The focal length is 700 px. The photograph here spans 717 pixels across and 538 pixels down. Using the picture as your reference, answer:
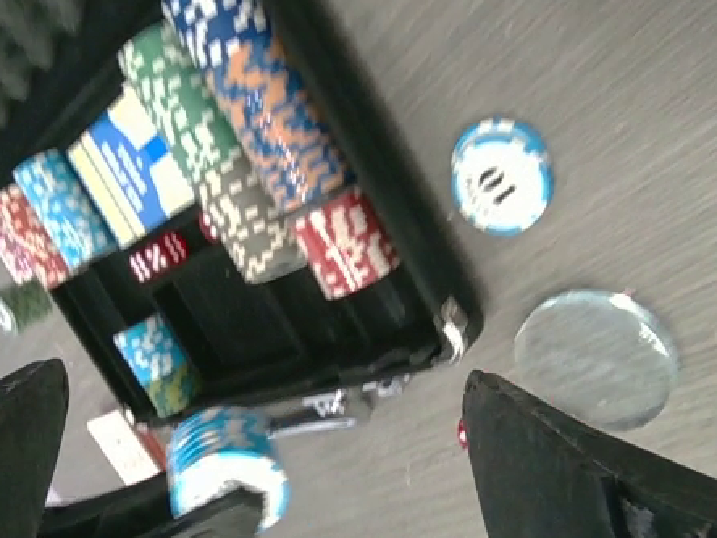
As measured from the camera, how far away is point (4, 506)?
10.9 centimetres

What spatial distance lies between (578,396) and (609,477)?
0.232 meters

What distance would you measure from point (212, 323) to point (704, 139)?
285mm

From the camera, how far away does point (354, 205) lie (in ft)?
0.965

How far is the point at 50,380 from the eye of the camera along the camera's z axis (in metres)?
0.135

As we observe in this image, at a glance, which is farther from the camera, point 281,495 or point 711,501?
point 281,495

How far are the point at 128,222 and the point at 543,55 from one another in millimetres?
245

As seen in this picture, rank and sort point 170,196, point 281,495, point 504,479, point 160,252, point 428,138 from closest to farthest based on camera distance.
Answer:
point 504,479 → point 281,495 → point 428,138 → point 170,196 → point 160,252

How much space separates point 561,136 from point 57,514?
24.6 cm

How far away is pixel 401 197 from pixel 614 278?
3.52 inches

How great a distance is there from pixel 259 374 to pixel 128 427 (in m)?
0.198

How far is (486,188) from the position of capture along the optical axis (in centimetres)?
29.2

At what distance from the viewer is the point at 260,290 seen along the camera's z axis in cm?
39.3

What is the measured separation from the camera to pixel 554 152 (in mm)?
278

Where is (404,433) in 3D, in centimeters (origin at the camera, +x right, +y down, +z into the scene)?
(2.5, 9.2, 39.1)

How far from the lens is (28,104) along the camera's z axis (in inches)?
14.89

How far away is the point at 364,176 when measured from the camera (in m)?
0.286

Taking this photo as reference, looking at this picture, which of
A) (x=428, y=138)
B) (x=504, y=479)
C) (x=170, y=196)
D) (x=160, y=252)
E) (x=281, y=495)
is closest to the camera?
(x=504, y=479)

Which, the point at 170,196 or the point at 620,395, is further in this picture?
the point at 170,196

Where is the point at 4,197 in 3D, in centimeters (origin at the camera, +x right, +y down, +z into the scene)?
(-23.1, -4.7, 43.2)

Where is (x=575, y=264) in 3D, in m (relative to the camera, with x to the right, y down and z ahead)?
(0.086, -0.002, 0.293)

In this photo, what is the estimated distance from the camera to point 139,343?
422 mm

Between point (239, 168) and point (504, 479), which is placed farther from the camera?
point (239, 168)
